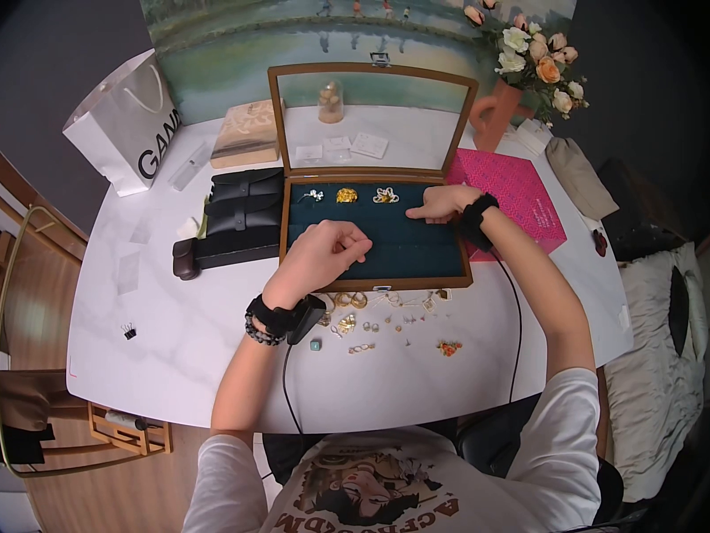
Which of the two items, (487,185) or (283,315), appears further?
(487,185)

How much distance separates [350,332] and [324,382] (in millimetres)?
97

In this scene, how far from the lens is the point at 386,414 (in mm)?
386

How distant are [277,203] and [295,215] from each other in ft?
0.164

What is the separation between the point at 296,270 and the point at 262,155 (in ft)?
1.329

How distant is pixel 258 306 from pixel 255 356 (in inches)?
2.43

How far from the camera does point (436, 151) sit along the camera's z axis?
24.90 inches

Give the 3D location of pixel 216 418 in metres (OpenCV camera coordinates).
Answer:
(-0.195, 0.217, 0.307)

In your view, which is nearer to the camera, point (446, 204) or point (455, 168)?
point (446, 204)

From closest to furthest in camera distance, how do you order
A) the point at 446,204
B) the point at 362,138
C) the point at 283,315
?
the point at 283,315
the point at 446,204
the point at 362,138

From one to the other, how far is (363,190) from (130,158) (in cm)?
60.6

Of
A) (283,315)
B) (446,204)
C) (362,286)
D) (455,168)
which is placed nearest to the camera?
(283,315)

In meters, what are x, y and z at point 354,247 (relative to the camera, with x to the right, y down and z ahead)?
(-0.001, -0.025, 0.360)

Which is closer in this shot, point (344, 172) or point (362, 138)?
point (344, 172)

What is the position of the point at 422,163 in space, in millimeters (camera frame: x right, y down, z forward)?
(166, -249, 613)

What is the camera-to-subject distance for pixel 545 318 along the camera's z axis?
0.294 meters

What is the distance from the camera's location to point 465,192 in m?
0.379

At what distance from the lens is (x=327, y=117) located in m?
0.682

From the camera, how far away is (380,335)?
1.500 ft

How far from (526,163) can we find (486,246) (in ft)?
1.033

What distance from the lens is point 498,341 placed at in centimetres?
46.1

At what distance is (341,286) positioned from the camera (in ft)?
1.523

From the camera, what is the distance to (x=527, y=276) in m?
0.313
